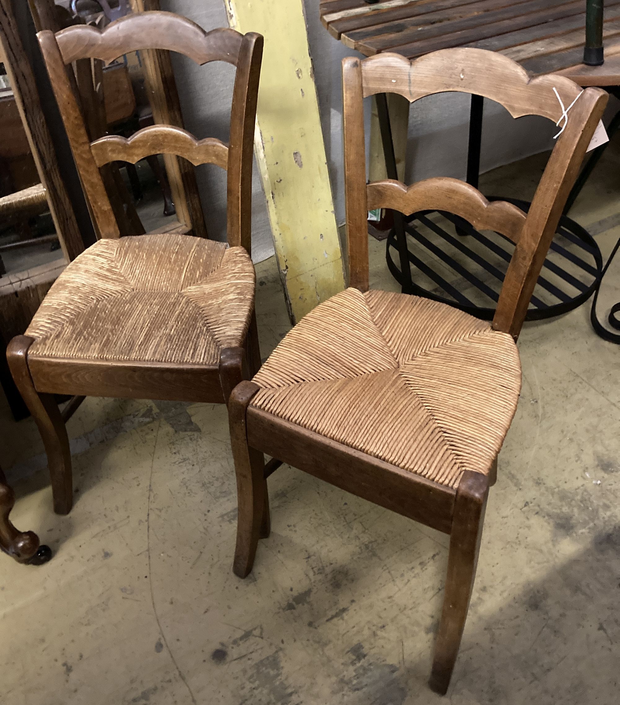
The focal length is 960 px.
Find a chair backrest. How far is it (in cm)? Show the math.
Location: (455, 190)
Endpoints: (343, 72), (556, 220)
Apparent span = √((556 − 343)² + (220 − 72)²) = 259 px
Physical span ≈ 41.2 cm
Distance from the camera = focal length × physical span ÷ apparent span = 960 × 41.2 ÷ 259 = 152.7 cm
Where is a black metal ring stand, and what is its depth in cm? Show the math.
Location: (491, 247)
Endpoints: (393, 211), (599, 279)
Apparent span = √((599 − 393)² + (279 − 211)²) = 217 px
Physical span ≈ 52.2 cm
Distance from the camera = focal length × physical span ÷ apparent span = 960 × 52.2 ÷ 217 = 230.9 cm
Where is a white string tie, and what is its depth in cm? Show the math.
Location: (564, 112)
Endpoints: (554, 86), (556, 139)
Apparent span = √((556 − 554)² + (139 − 86)²) = 53 px
Physical span ≈ 7.8 cm
Distance from the camera = focal length × physical span ÷ apparent span = 960 × 7.8 ÷ 53 = 141.3 cm
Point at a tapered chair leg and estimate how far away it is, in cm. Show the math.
Location: (458, 574)
Endpoints: (439, 692), (475, 472)
Apparent span = √((475 − 439)² + (692 − 472)²) = 223 px
Physical span ≈ 33.0 cm
Distance from the camera = focal length × physical span ÷ apparent span = 960 × 33.0 ÷ 223 = 142.1 cm
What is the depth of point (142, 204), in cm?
216.3
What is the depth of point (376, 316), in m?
1.660
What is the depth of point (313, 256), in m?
2.187
